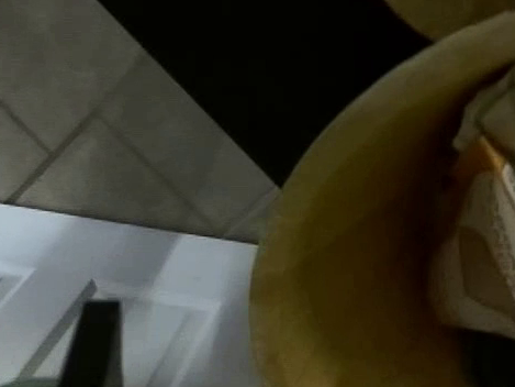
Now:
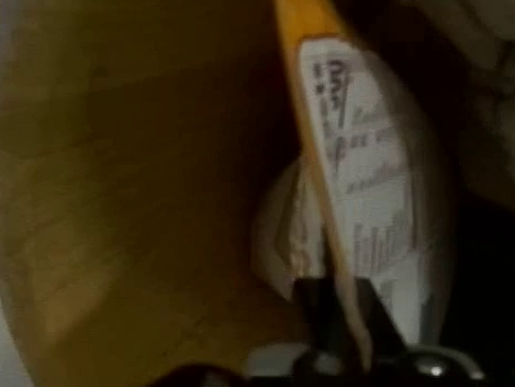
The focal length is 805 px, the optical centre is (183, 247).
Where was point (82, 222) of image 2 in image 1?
[306, 334]
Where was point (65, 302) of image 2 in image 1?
[305, 386]
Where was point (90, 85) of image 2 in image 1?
[303, 255]
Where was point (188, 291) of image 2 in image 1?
[373, 362]
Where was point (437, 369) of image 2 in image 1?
on the gripper
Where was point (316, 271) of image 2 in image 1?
moved
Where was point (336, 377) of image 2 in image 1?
on the gripper
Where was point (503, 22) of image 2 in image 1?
out of view
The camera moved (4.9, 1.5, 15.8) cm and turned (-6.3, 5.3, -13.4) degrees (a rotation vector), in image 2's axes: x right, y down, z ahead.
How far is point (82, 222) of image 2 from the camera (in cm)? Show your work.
Match in image 1: (306, 334)
Lens distortion: small
Without the rotation = (306, 334) rotated by (6.3, -5.3, 13.4) degrees = (218, 263)
Disparity in x = 218 - 82 = 136 px
Pixels from centre = 218 - 183 = 35 px
Depth = (focal length × move right - pixels from centre × move ahead) / disparity = (805 × 4.9 - 35 × 15.8) / 136 = (3944.5 - 553) / 136 = 3391.5 / 136 = 24.9 cm
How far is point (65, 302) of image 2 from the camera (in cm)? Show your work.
Match in image 1: (305, 386)
Lens distortion: small
Without the rotation = (305, 386) rotated by (6.3, -5.3, 13.4) degrees = (205, 311)
Disparity in x = 205 - 65 = 140 px
Pixels from centre = 205 - 183 = 22 px
Depth = (focal length × move right - pixels from centre × move ahead) / disparity = (805 × 4.9 - 22 × 15.8) / 140 = (3944.5 - 347.6) / 140 = 3596.9 / 140 = 25.7 cm
